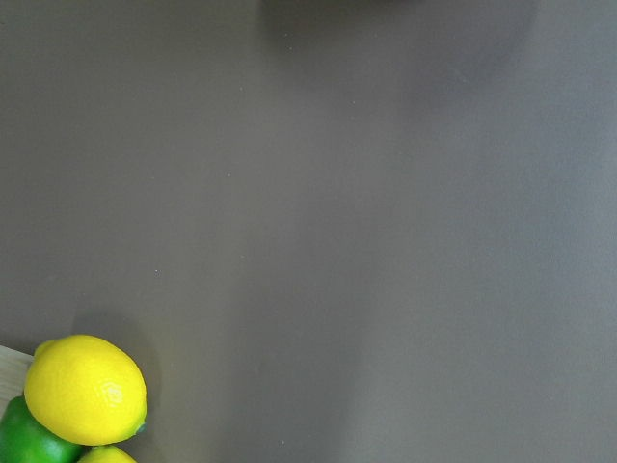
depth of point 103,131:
373 millimetres
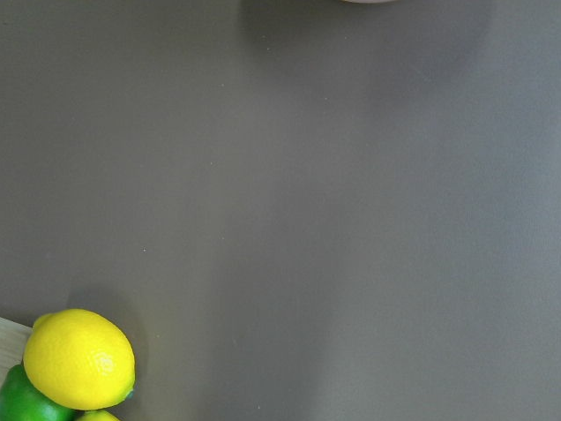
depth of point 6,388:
323 millimetres
